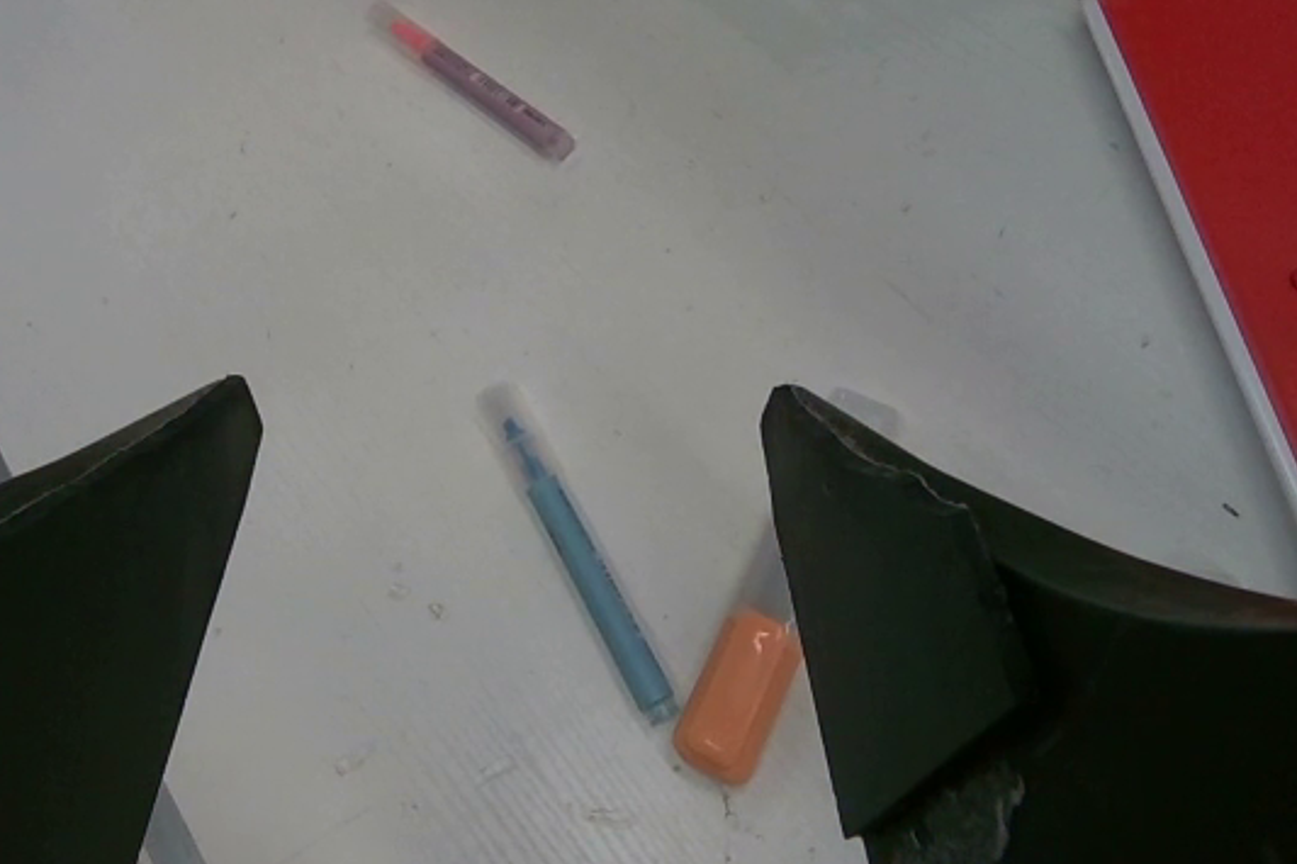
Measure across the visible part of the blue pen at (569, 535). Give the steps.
Real span ≈ 12.1 cm
Edges: (493, 387), (664, 718)
Span in the image = √((664 - 493)² + (718 - 387)²) = 373 px
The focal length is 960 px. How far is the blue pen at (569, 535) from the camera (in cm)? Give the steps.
Distance from the camera = focal length × real span / span in the image = 960 × 12.1 / 373 = 31.1 cm
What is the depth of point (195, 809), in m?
0.307
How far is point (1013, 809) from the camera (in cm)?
7.5
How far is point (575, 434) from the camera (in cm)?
32.2
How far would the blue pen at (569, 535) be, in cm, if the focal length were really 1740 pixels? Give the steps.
Distance from the camera = focal length × real span / span in the image = 1740 × 12.1 / 373 = 56.4 cm
